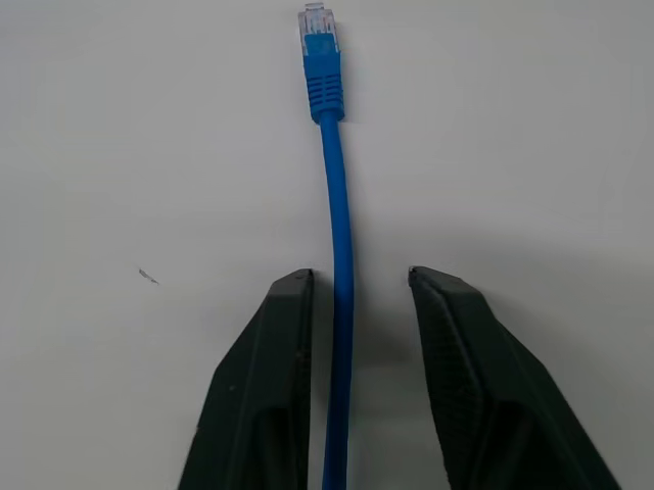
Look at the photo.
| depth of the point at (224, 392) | 6.3 cm |
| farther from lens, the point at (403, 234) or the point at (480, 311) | The point at (403, 234) |
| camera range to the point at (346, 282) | 9.6 cm |
